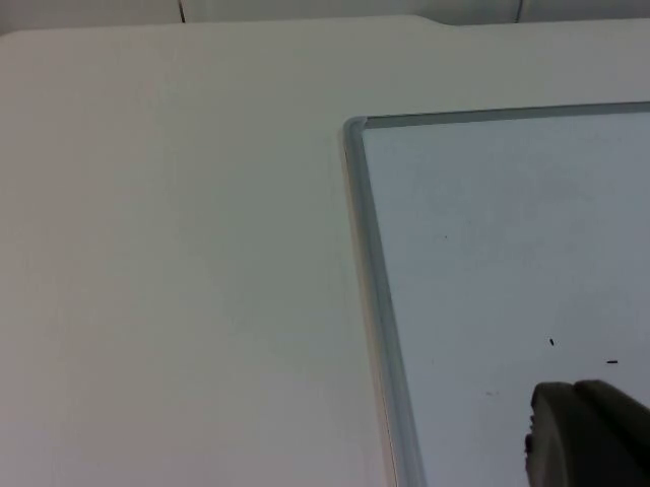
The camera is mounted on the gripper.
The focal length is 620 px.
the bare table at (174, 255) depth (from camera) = 49cm.
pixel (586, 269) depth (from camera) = 49cm.
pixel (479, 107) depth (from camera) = 63cm.
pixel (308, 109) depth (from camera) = 62cm.
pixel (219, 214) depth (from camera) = 52cm.
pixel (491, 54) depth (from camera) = 69cm.
